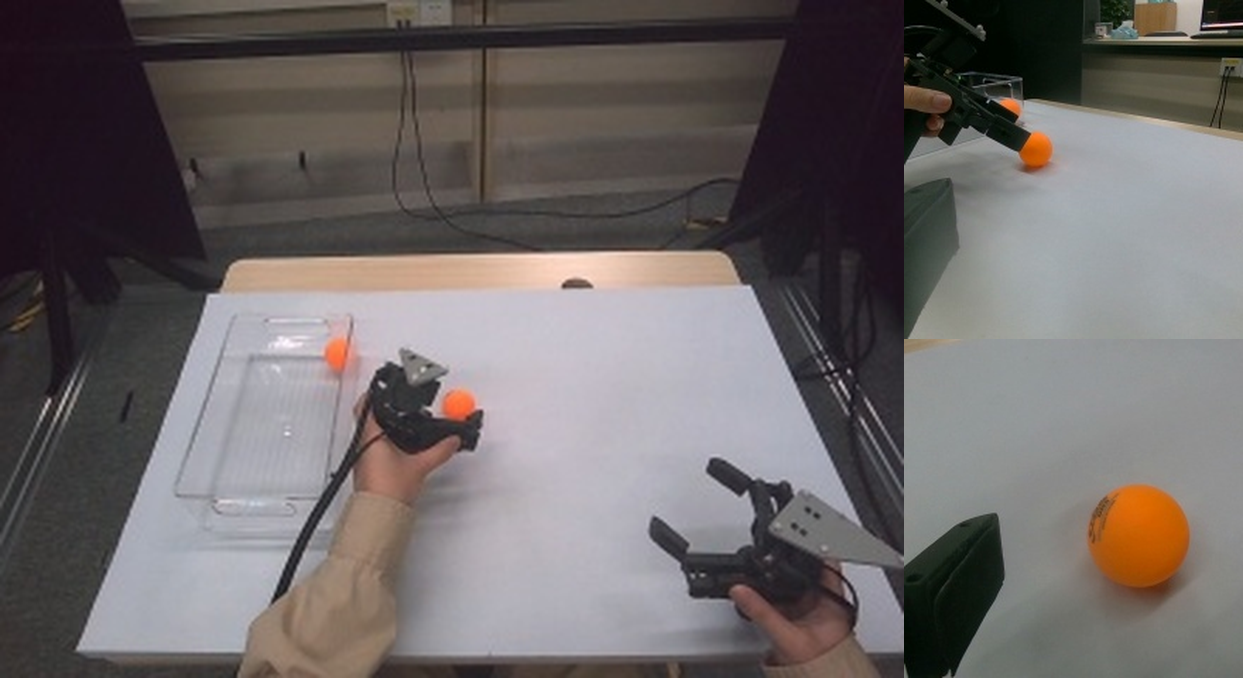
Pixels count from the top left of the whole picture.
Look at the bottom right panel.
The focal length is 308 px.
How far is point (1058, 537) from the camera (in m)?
0.144
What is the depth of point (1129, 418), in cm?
19.2
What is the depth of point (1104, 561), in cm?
11.1
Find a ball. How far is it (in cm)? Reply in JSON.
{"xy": [1139, 534], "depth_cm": 10.6}
